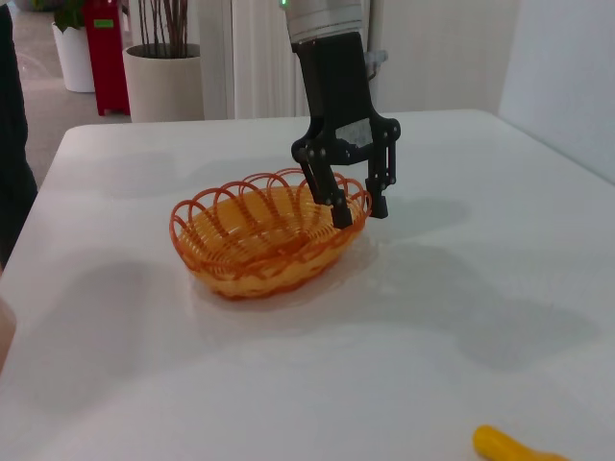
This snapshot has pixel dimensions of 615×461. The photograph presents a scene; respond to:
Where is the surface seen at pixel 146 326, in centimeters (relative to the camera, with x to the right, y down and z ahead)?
(-11.4, 6.4, 39.9)

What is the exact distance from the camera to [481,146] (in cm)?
74.3

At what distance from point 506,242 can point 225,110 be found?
1.68 m

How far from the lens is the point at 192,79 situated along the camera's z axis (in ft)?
7.97

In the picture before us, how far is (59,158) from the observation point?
0.67 m

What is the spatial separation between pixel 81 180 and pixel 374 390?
0.42 metres

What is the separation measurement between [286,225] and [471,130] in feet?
1.31

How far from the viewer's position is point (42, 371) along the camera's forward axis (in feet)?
1.17

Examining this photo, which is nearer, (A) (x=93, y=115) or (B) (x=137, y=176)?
(B) (x=137, y=176)

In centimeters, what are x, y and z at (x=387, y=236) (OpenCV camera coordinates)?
(6.6, 0.5, 52.0)

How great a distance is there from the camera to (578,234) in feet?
1.75

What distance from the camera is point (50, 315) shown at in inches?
16.00

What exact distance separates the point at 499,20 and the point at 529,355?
0.62 metres

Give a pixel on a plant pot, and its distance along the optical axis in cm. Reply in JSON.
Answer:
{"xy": [163, 82], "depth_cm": 243.9}

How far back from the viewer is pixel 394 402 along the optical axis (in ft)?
1.11

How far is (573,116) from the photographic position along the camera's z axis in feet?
2.32

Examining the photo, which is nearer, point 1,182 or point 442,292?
point 442,292

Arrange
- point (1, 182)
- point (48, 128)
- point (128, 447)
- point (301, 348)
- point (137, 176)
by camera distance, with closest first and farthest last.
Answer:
point (128, 447), point (301, 348), point (137, 176), point (1, 182), point (48, 128)
